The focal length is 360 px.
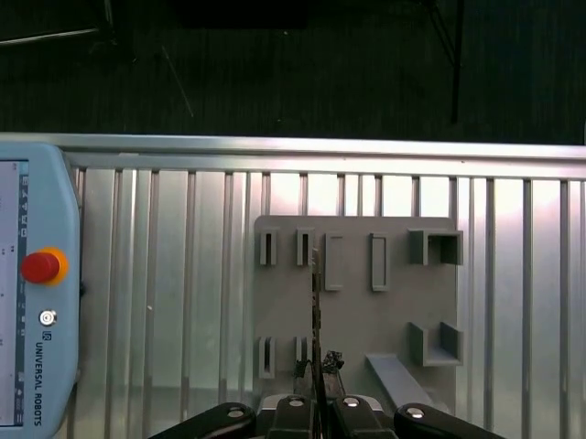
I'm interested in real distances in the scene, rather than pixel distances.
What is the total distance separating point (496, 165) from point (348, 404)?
0.353 m

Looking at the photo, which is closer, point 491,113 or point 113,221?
point 113,221

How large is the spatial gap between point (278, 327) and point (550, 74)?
1337mm

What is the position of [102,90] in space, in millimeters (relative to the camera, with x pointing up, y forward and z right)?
(440, 1178, -621)

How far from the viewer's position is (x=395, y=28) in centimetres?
119.1

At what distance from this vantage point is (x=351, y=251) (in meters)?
0.373

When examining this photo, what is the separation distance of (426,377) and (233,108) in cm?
102.0

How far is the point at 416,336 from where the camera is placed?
353 mm

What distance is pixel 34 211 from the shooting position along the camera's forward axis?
347 mm

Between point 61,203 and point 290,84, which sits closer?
point 61,203

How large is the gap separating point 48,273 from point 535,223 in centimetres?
48.6

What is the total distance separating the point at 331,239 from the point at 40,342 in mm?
300

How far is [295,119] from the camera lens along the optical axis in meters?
1.173

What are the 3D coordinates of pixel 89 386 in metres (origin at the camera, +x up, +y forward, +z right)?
(-0.171, 0.378, -0.213)

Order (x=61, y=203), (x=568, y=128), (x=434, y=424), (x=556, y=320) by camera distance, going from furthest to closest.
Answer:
1. (x=568, y=128)
2. (x=556, y=320)
3. (x=61, y=203)
4. (x=434, y=424)

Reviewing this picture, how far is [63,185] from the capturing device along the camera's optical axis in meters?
0.350

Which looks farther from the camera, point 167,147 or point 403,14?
point 403,14

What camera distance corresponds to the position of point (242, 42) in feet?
3.888

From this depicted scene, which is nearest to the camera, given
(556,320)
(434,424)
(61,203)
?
(434,424)

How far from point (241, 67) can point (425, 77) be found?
23.75 inches

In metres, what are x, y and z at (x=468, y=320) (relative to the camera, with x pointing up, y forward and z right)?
(-0.100, 0.376, 0.184)

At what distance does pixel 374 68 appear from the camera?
1.183 metres

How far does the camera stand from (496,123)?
1.174 metres
